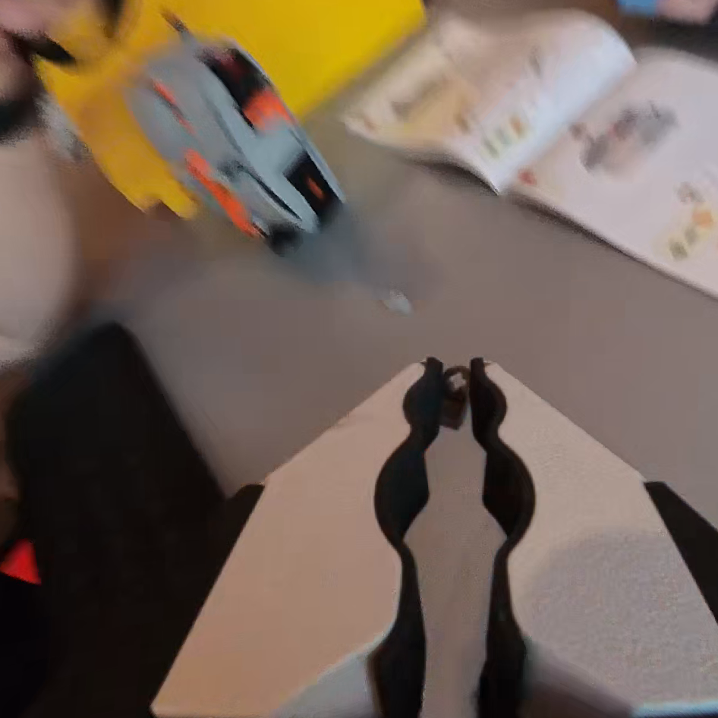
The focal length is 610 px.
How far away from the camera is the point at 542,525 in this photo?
0.269ft

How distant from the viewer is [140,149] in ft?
1.607

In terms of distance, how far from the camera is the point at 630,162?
311 mm

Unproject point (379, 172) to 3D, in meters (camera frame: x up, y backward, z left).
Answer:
(0.124, -0.433, -0.020)

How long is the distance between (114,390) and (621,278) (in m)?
0.297

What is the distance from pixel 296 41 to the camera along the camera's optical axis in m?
0.498

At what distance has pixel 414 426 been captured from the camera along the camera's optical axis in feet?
0.368

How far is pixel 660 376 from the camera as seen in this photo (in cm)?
24.0

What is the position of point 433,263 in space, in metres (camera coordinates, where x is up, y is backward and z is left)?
(0.053, -0.353, -0.046)

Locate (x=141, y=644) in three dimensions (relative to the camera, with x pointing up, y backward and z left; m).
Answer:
(-0.033, -0.073, 0.024)

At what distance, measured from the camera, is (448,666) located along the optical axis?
21.7 cm

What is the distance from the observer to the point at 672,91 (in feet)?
1.067

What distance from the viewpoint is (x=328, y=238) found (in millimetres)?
417
